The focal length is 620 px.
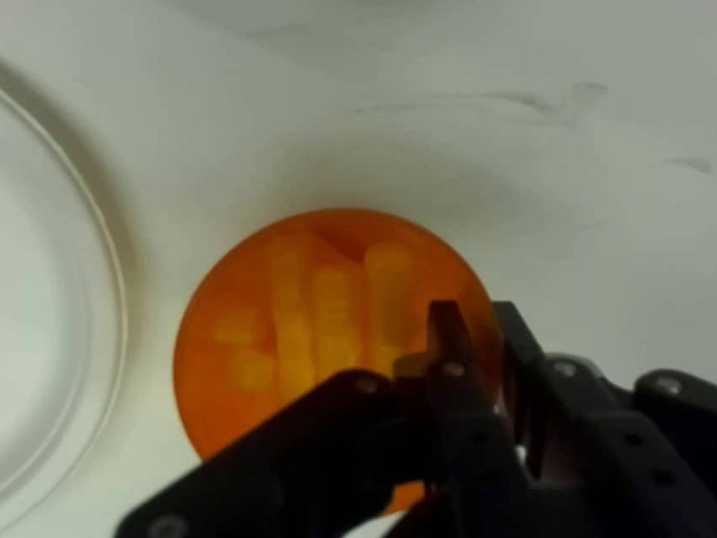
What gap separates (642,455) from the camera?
3.71 inches

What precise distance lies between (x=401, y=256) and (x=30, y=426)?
148mm

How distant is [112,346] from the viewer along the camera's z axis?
21.1 cm

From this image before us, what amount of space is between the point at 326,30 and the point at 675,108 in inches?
5.12

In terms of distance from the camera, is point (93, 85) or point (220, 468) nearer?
point (220, 468)

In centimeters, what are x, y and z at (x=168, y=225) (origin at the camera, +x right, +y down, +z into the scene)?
(-6.5, -1.5, 21.3)

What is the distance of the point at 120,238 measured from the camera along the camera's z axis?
211mm

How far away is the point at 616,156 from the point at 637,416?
0.486 feet

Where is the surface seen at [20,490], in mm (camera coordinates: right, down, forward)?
(-116, 76, 213)

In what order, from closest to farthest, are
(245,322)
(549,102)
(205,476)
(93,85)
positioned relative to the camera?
(205,476) → (245,322) → (93,85) → (549,102)

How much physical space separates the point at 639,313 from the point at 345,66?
0.478 ft

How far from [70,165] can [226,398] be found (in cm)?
9.3

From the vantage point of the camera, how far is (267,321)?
17.1 centimetres

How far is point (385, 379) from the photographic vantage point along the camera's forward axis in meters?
0.124

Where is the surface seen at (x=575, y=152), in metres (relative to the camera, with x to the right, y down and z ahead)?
(0.079, -0.042, 0.226)

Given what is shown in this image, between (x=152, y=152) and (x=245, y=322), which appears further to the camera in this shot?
(x=152, y=152)

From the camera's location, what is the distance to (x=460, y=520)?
0.078 meters

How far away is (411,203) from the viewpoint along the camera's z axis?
222 millimetres

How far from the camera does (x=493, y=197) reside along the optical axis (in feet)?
0.740

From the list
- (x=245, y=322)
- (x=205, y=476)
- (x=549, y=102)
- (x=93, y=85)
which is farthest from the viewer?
(x=549, y=102)

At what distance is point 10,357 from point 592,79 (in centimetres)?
22.6

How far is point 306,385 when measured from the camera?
0.172m

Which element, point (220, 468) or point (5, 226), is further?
point (5, 226)
